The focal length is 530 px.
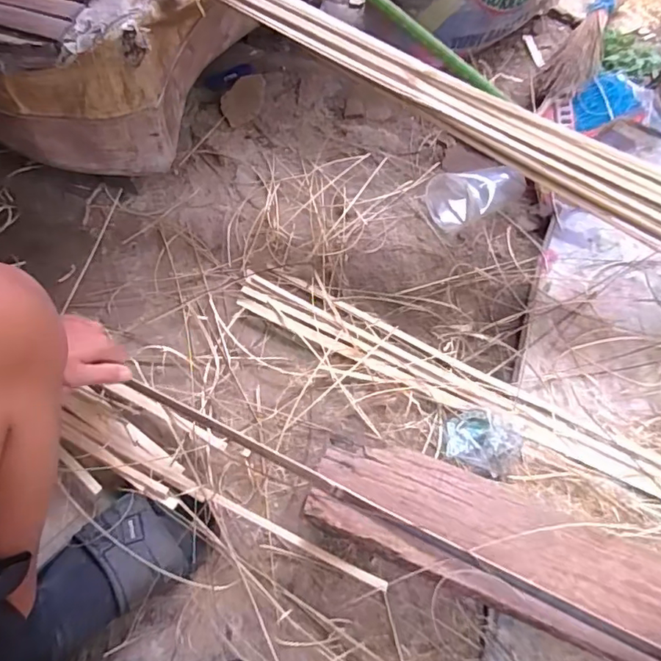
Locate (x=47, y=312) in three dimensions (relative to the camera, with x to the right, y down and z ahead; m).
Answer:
(-0.178, -0.012, 0.312)

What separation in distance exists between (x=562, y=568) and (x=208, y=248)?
0.613 meters

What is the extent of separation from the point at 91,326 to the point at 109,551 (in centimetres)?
24.3

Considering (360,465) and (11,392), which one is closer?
(11,392)

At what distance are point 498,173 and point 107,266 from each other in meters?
0.657

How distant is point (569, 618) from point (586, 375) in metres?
0.337

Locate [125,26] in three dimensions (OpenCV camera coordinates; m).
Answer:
(-0.241, -0.357, 0.553)

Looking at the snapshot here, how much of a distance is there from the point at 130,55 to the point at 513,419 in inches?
26.08

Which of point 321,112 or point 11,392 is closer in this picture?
point 11,392

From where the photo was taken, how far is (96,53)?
0.559 metres

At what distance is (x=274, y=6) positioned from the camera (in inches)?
24.41

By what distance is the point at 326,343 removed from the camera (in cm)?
75.0

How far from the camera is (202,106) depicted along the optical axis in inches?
38.00

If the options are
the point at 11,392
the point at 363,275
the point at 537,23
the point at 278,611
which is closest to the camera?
the point at 11,392

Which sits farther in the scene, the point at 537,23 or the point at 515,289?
the point at 537,23

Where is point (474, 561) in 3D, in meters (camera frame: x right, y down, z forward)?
(0.131, 0.214, 0.550)

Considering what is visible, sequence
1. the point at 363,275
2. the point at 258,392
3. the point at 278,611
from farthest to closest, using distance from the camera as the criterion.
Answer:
the point at 363,275 > the point at 258,392 > the point at 278,611

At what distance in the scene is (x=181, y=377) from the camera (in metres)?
0.731

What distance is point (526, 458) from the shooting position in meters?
0.706

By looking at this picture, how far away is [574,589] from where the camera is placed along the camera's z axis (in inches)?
22.12

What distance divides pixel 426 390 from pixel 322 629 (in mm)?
301

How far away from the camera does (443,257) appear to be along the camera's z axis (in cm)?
85.0

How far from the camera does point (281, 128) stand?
0.934 meters
